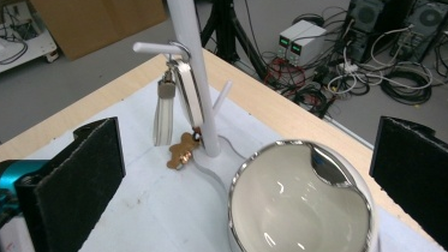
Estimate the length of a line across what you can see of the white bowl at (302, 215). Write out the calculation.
Physical size ≈ 12.1 cm
Edge pixels: (230, 200), (371, 200)
Apparent size = 371 - 230 = 141 px
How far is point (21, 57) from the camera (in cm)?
163.8
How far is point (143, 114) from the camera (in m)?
0.45
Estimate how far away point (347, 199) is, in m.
0.23
